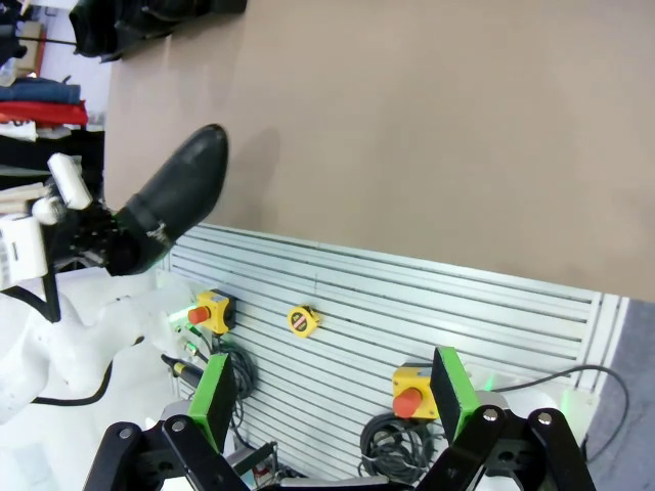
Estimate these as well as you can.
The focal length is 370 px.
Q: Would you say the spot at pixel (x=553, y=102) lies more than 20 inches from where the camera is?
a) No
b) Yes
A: a)
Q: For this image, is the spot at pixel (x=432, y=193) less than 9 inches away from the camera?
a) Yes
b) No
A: b)
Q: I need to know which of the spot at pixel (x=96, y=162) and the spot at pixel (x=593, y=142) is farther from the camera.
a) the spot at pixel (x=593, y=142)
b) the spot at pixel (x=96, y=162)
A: b)
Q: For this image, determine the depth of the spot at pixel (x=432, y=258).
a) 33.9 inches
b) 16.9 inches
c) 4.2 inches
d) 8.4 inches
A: b)
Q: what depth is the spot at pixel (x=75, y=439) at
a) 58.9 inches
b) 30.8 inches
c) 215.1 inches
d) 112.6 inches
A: a)
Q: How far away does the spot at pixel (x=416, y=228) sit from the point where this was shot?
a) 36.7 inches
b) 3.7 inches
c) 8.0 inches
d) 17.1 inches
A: d)
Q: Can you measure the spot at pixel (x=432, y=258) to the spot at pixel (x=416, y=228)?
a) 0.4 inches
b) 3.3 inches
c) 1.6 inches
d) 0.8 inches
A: c)
